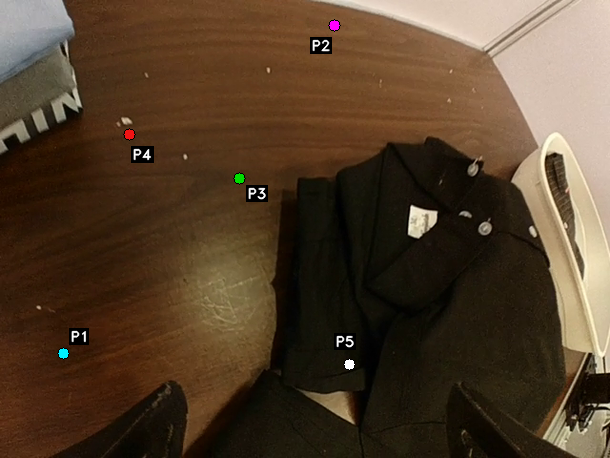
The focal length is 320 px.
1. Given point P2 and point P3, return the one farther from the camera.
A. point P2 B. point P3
A. point P2
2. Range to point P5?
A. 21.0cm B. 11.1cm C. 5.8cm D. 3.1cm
A. 21.0cm
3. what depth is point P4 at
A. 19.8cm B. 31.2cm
A. 19.8cm
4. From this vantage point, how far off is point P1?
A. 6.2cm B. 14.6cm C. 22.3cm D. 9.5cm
B. 14.6cm
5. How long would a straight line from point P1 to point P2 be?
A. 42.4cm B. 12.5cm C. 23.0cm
A. 42.4cm
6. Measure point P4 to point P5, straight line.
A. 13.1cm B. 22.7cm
B. 22.7cm
